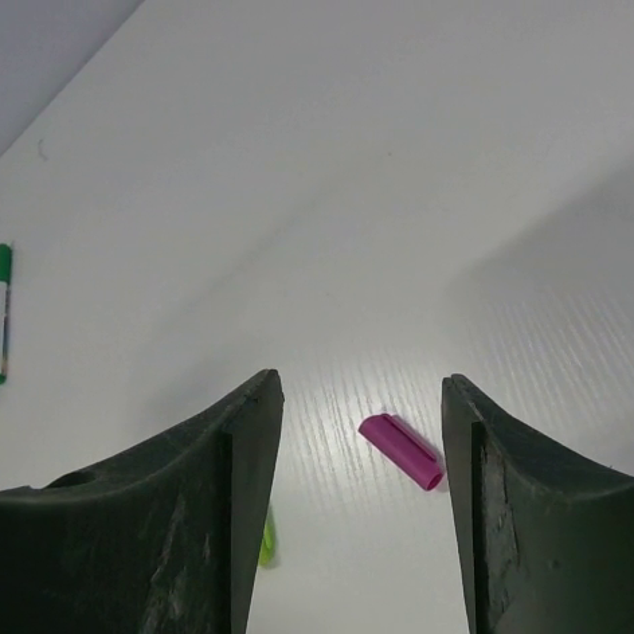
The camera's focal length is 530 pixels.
Versus the magenta cap at pixel (386, 430), is the green cap at pixel (3, 251) closer or farther in camera depth? farther
On the screen, to get to the magenta cap at pixel (386, 430), which vertical direction does the green cap at pixel (3, 251) need to take? down
Does the magenta cap at pixel (386, 430) have a width larger than 3.1 cm? No
Should the green cap at pixel (3, 251) be moved right or left so that it lands in the horizontal middle of the photo? right
in this photo, which way does the green cap at pixel (3, 251) have to slide to end up at the magenta cap at pixel (386, 430): right or left? right
